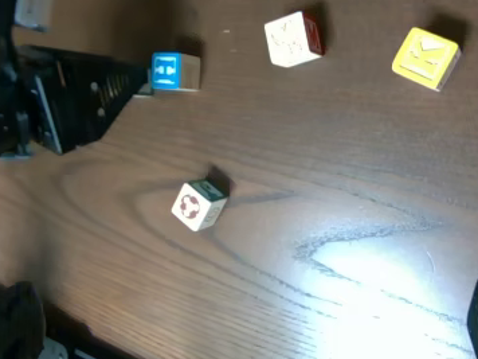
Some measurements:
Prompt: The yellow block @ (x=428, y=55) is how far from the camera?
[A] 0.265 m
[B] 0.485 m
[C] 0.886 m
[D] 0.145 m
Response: A

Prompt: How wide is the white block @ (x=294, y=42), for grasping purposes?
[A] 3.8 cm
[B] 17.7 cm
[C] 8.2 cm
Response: A

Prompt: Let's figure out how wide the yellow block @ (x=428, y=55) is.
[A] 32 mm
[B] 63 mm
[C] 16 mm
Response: A

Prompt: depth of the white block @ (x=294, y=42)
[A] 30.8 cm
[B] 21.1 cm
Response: A

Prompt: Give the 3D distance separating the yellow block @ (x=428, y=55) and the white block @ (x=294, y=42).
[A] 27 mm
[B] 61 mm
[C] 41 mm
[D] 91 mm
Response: D

